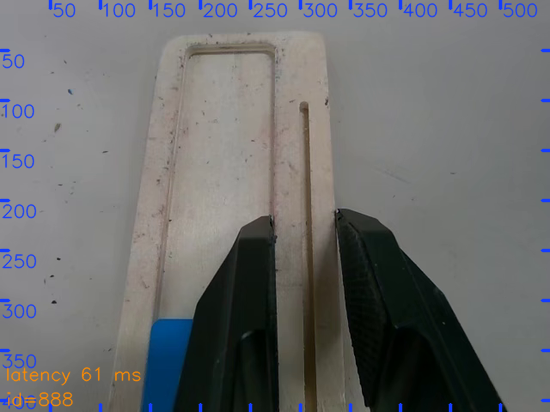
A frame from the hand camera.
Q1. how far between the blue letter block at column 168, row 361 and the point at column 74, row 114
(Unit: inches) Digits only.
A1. 3.5

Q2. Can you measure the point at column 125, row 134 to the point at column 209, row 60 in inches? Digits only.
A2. 1.7

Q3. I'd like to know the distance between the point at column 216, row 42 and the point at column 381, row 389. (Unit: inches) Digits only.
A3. 4.9

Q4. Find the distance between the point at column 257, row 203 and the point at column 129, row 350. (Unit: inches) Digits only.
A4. 2.2

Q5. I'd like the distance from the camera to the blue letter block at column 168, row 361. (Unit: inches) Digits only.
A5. 3.6

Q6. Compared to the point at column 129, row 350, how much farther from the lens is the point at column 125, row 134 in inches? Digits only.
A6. 0.8

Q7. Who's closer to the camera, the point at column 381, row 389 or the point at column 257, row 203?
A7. point at column 381, row 389

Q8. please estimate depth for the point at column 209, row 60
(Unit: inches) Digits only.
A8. 5.0

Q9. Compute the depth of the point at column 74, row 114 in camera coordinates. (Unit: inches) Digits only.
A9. 4.6

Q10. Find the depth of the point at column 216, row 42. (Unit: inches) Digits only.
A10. 5.0

